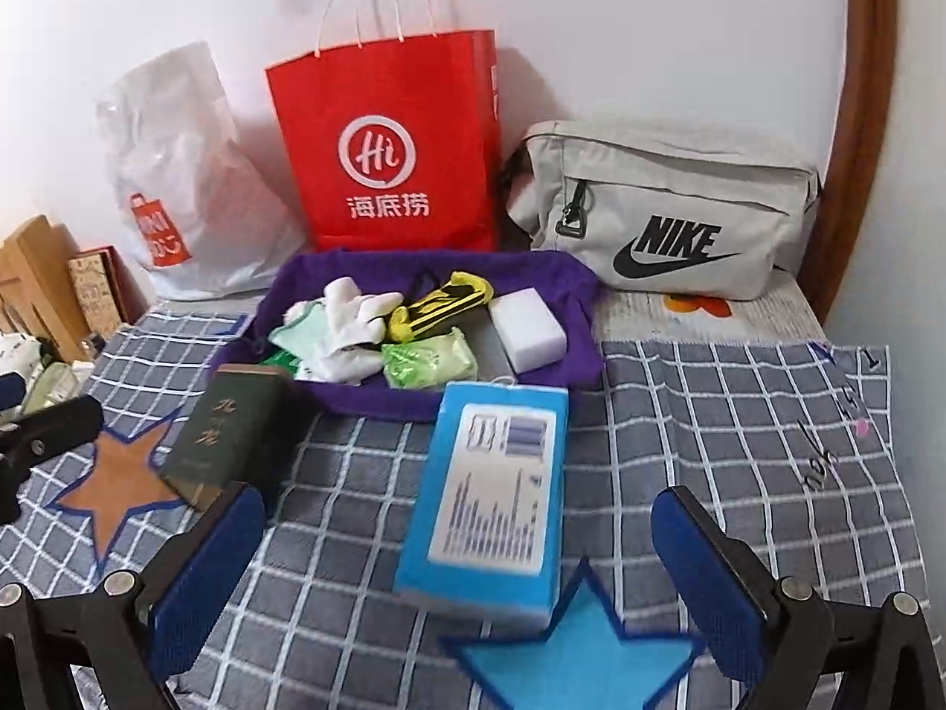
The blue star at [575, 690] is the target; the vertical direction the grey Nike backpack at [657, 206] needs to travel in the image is down.
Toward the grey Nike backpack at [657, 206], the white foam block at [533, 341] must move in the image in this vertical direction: up.
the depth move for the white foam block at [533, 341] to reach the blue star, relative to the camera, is closer
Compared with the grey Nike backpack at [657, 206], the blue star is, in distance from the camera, closer.
